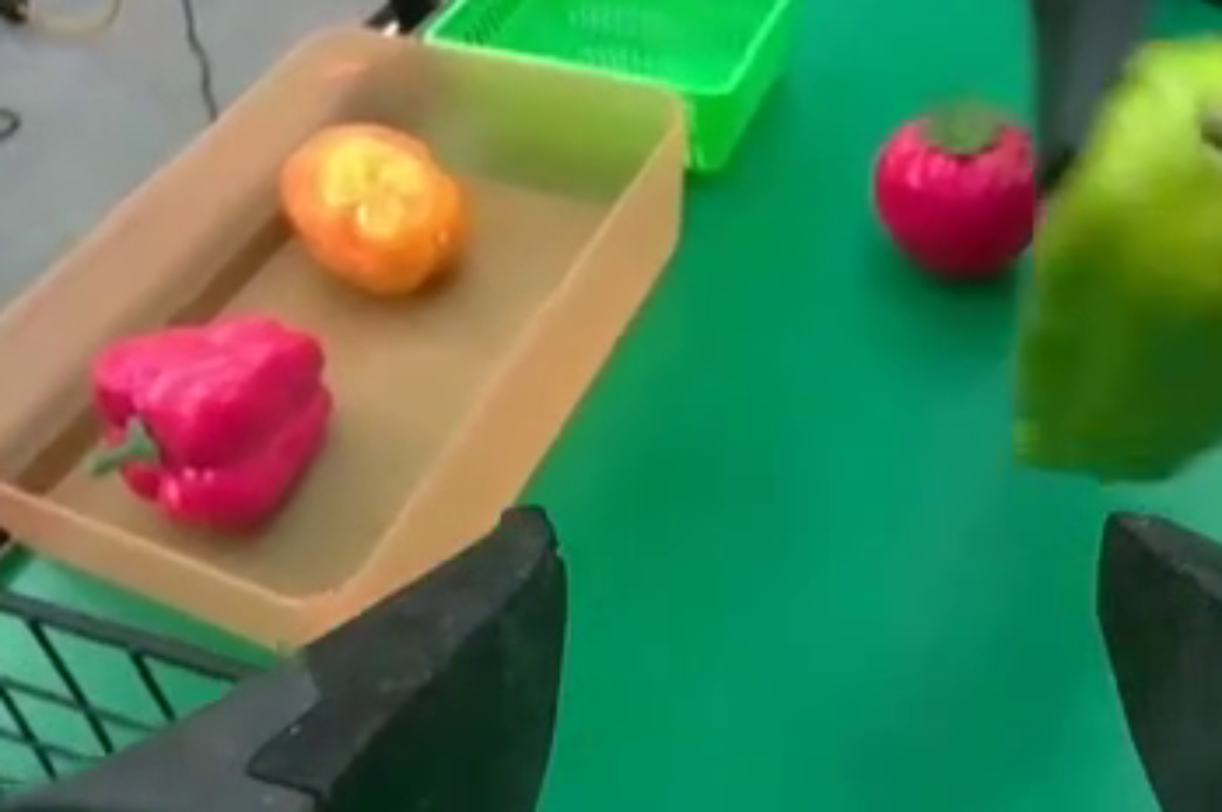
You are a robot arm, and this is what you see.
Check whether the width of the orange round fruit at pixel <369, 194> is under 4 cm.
No.

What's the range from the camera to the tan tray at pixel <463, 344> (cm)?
Measured from the camera, the tan tray at pixel <463, 344> is 46.3 cm away.

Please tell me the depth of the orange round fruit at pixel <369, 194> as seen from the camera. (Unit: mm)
The orange round fruit at pixel <369, 194> sits 446 mm from the camera.

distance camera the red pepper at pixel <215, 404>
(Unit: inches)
The distance from the camera to the red pepper at pixel <215, 404> is 14.6 in.

